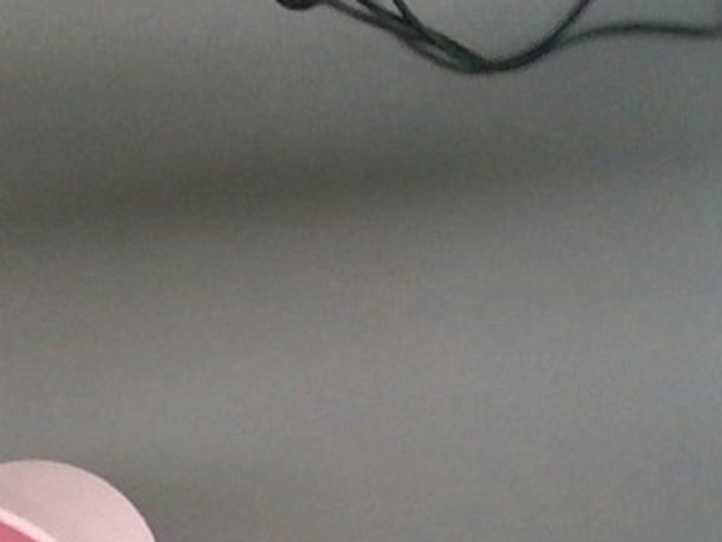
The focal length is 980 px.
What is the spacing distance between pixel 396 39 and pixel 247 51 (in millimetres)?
77

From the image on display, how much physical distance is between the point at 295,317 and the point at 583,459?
0.566 ft

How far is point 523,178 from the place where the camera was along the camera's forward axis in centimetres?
54.1

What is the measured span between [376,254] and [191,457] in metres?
0.146

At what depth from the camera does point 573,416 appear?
21.37 inches

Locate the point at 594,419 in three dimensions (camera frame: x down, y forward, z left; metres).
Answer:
(0.080, 0.544, -0.122)

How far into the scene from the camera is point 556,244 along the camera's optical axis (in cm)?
54.3

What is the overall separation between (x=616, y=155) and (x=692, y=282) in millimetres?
78

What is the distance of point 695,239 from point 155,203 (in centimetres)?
28.3

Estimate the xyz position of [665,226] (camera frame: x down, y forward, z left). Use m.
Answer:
(-0.021, 0.551, -0.156)

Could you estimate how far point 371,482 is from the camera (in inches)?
20.74

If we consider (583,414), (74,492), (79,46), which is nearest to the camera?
(74,492)

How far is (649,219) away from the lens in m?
0.550

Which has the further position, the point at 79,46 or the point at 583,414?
the point at 583,414

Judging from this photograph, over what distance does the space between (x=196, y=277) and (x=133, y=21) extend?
13.7cm

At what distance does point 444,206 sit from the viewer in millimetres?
535

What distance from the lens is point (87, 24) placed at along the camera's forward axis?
511 mm

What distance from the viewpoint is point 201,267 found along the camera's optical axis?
516 mm

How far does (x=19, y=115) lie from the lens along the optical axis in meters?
0.504

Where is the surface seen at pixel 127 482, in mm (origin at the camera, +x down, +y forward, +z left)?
(113, 508, 125)

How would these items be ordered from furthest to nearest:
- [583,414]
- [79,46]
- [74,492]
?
[583,414] > [79,46] > [74,492]

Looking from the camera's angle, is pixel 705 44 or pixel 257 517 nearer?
pixel 257 517
